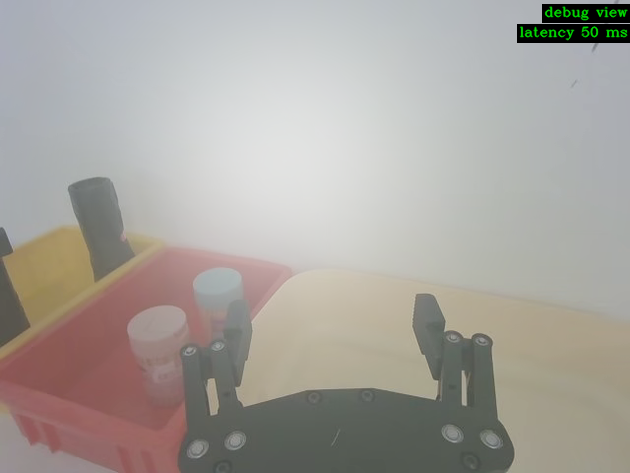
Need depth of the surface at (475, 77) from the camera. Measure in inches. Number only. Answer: 12.5
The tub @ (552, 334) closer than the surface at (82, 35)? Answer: Yep.
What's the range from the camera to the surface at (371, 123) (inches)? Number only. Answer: 14.4
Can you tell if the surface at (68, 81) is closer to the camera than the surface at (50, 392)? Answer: Nope.
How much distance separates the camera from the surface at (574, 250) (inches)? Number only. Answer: 13.8
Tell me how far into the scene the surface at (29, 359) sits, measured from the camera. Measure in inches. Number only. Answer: 12.8
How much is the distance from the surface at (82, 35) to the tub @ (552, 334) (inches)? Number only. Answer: 23.2
